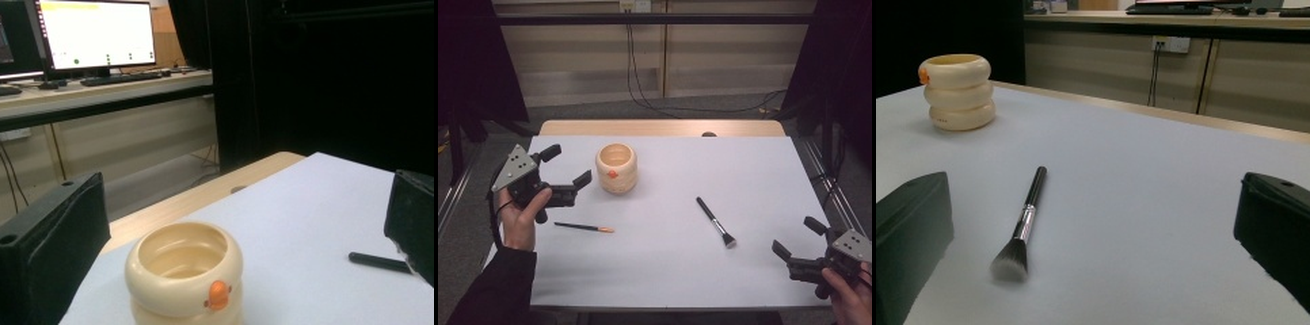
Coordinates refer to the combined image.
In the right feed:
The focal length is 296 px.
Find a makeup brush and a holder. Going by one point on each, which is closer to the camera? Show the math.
Makeup brush: pixel (1021, 225), depth: about 25.1 cm
Holder: pixel (956, 92), depth: about 41.4 cm
Depths: 25.1 < 41.4
Answer: makeup brush
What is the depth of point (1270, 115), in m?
1.345
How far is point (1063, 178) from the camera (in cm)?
32.9
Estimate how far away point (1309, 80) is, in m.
1.222
